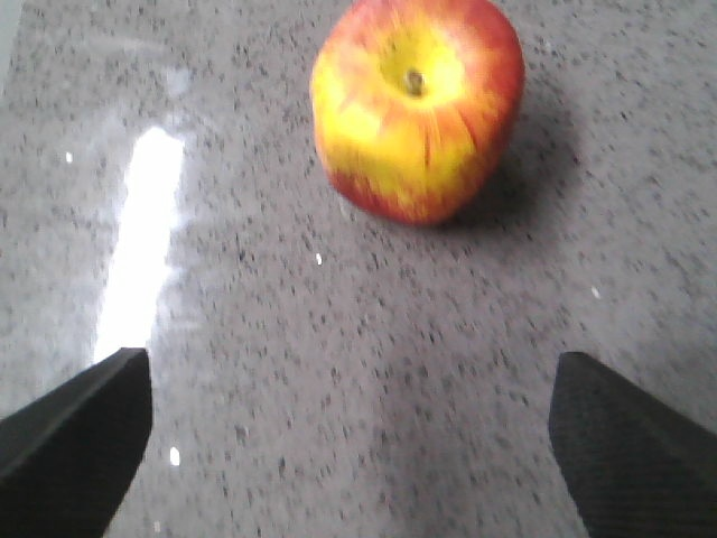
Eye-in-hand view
In terms of distance from the camera, does the spot at (161,116) exceed the apple?
Yep

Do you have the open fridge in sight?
Nope

